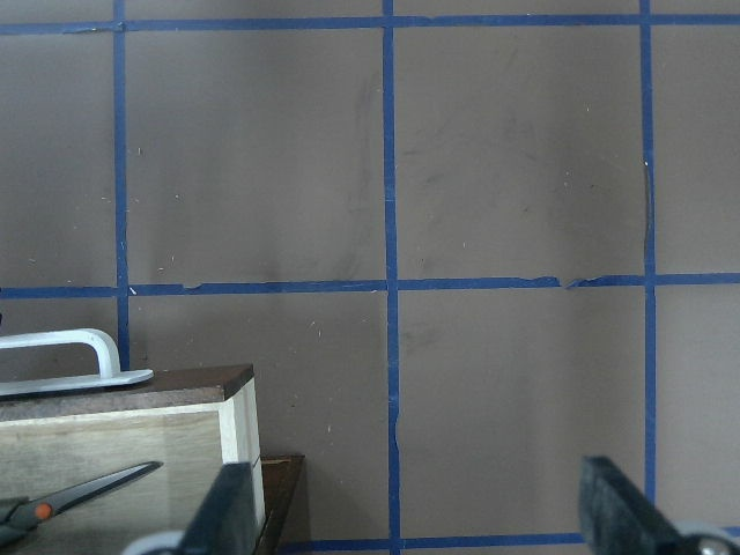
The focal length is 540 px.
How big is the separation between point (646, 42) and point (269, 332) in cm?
43.5

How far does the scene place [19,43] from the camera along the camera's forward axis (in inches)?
18.85

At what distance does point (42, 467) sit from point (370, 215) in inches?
12.47

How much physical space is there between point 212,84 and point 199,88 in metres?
0.012

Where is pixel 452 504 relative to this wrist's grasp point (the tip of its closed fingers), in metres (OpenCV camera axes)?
(0.063, 0.150, 0.335)

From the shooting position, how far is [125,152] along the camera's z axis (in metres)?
0.483

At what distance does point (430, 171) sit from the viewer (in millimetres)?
489

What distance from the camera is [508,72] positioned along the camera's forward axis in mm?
488

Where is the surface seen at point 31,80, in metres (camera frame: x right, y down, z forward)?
(-0.305, -0.179, 0.480)

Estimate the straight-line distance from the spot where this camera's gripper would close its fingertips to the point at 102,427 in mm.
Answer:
289

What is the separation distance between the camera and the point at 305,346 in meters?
0.490

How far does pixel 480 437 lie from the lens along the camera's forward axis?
49.5 cm

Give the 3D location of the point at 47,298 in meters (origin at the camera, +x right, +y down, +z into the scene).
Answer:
(-0.293, 0.018, 0.484)

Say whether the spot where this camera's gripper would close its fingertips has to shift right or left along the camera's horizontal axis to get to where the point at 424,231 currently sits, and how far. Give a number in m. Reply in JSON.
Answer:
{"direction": "right", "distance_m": 0.037}

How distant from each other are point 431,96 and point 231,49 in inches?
7.29

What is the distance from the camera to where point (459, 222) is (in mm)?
490

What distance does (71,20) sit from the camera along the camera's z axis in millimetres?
479

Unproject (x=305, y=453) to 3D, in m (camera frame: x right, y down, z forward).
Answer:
(-0.060, 0.160, 0.491)

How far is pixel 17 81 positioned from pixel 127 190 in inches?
5.45

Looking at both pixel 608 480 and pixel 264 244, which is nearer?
pixel 608 480

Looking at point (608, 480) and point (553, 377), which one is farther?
point (553, 377)

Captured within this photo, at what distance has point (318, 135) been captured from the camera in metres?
0.486

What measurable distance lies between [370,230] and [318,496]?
248 millimetres

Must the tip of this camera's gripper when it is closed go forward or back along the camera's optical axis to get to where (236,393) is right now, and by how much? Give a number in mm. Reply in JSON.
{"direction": "forward", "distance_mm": 188}

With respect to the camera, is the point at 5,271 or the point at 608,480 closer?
the point at 608,480
